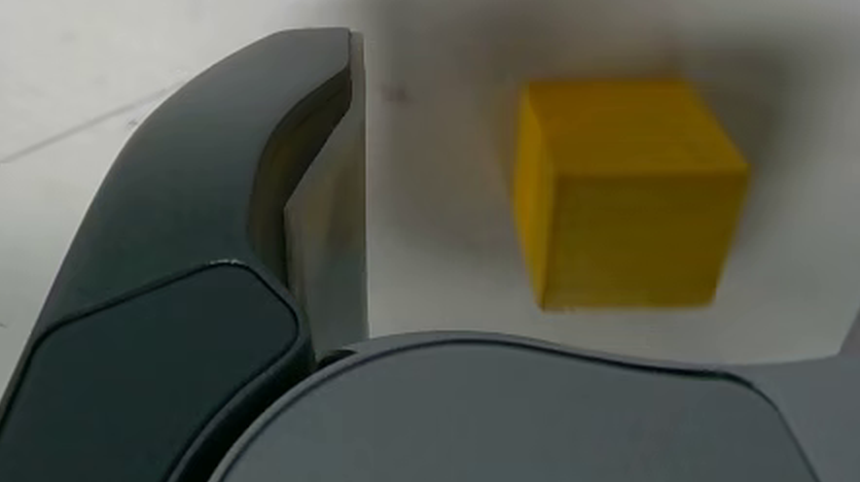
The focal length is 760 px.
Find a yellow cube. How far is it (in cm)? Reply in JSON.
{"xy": [629, 193], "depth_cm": 15.4}
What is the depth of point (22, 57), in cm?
18.4
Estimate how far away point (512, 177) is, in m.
0.201
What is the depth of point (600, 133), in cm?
16.5
